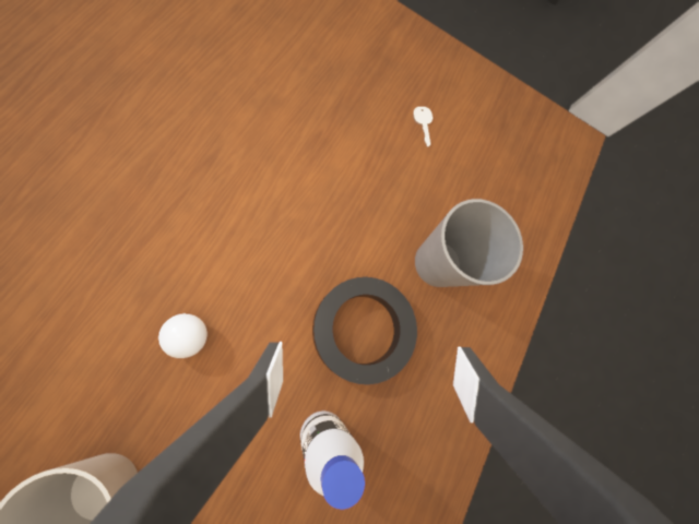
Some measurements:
<question>Tell me if the key located at 423,120 is nearer to the camera than 1 metre.
1. No
2. Yes</question>
<answer>2.</answer>
<question>between the bottle located at 332,460 and the cup located at 471,247 which is further from camera
1. the cup
2. the bottle</question>
<answer>1.</answer>
<question>Can you tell how far the ball located at 182,335 is from the camera?
1. 0.557 metres
2. 0.323 metres
3. 0.187 metres</question>
<answer>2.</answer>
<question>Would you say the spot at 383,178 lies more than 1 metre from where the camera is?
1. Yes
2. No</question>
<answer>2.</answer>
<question>Checking: how far is the spot at 119,177 from the spot at 383,178?
1. 0.308 metres
2. 0.159 metres</question>
<answer>1.</answer>
<question>Next: the spot at 576,183 or the spot at 55,331, which is closer to the camera?
1. the spot at 576,183
2. the spot at 55,331</question>
<answer>2.</answer>
<question>Which is the more distant of the spot at 583,23 and the spot at 119,177?
1. the spot at 583,23
2. the spot at 119,177</question>
<answer>1.</answer>
